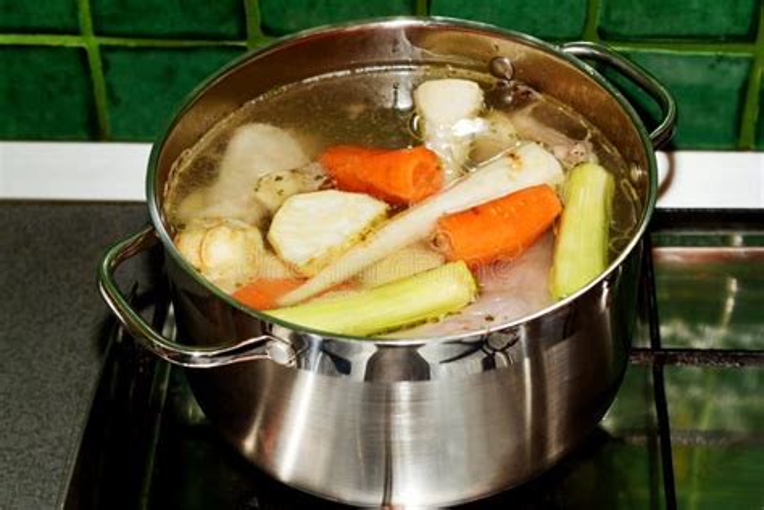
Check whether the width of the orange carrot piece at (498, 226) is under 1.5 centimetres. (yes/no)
no
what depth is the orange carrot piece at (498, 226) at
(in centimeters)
around 93.4 centimetres
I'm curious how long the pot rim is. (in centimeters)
around 24.9 centimetres
